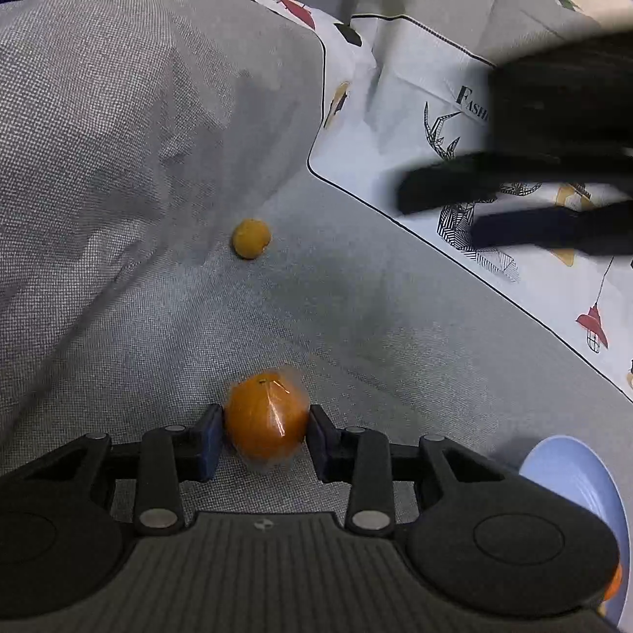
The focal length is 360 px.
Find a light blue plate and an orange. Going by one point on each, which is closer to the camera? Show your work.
Light blue plate: at (563, 464), depth ≈ 19.1 cm
Orange: at (265, 416), depth ≈ 13.0 cm
Comparison: 13.0 < 19.1
Closer to the camera: orange
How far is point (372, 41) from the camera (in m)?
0.355
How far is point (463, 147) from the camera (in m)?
0.374
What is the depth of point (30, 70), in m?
0.066
